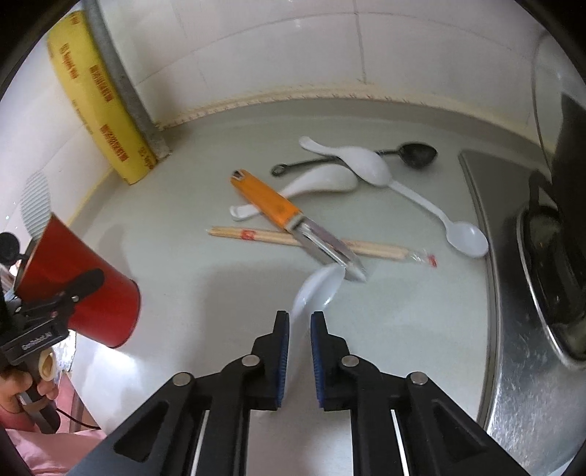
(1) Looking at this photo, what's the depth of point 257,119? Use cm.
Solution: 36
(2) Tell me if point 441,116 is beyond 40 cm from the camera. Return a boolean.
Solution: False
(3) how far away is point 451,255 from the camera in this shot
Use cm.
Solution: 16
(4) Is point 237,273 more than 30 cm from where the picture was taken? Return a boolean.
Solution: False
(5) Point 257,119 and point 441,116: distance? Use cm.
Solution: 32
